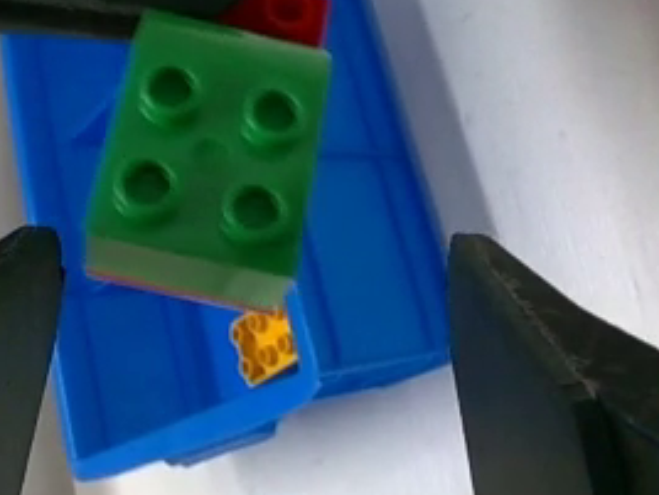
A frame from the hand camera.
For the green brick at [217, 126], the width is 31 mm.
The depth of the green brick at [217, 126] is 148 mm.
